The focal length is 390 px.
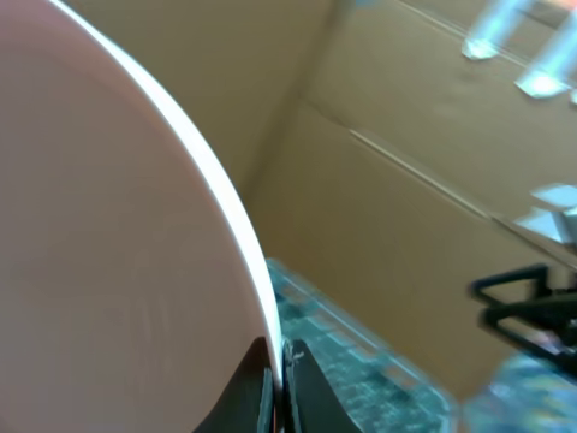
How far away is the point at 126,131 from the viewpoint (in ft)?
0.307

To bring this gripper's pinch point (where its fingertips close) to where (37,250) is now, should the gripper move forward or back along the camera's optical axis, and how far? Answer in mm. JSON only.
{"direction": "forward", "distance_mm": 18}

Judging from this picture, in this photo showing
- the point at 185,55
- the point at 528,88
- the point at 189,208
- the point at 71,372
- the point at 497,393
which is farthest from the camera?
the point at 497,393

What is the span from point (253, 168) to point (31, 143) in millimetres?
944

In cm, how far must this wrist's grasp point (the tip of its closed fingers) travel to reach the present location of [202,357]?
2.2

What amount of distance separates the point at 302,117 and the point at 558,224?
0.626 meters

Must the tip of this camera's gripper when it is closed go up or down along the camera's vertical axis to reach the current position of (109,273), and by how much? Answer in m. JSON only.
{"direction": "up", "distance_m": 0.018}

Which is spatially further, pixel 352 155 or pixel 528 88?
pixel 352 155

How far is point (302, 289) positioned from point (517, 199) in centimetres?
50.8

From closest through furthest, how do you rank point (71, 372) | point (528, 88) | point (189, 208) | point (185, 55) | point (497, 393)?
point (189, 208) → point (71, 372) → point (185, 55) → point (528, 88) → point (497, 393)

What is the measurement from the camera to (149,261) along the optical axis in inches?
4.03

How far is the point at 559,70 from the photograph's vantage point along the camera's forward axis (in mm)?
790

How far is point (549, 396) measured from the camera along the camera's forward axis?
2.800 ft

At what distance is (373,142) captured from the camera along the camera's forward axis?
95.6 centimetres

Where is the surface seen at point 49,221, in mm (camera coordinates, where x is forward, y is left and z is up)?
(110, 69, -2)

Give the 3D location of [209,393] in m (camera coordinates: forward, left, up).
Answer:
(0.106, 0.022, -0.049)

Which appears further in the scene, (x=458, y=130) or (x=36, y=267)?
(x=458, y=130)

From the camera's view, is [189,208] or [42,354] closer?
[189,208]

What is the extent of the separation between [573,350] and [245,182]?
0.847m

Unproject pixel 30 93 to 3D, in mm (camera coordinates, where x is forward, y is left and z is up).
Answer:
(98, 66, 32)

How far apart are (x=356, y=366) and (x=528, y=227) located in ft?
1.541

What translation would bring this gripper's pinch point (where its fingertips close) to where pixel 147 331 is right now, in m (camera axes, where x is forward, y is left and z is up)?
(0.012, 0.036, 0.002)

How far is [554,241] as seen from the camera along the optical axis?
822 mm

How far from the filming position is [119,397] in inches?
4.51

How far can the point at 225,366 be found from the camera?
0.337 ft

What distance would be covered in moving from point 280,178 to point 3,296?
0.959 metres

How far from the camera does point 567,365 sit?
296mm
